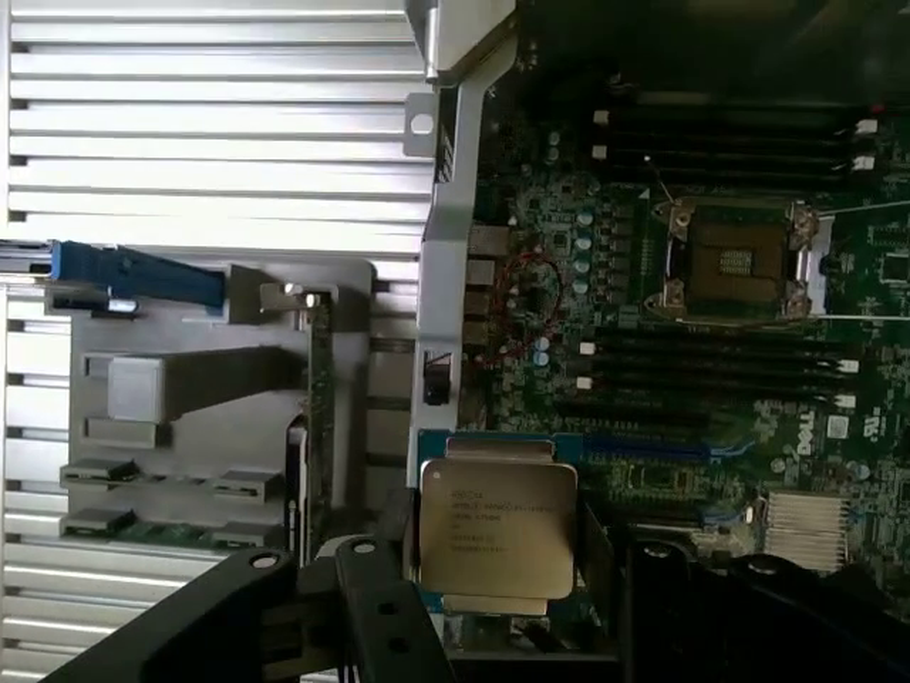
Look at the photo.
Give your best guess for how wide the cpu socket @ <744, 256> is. ~3.4 inches
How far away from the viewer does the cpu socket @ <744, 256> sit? ~13.3 inches
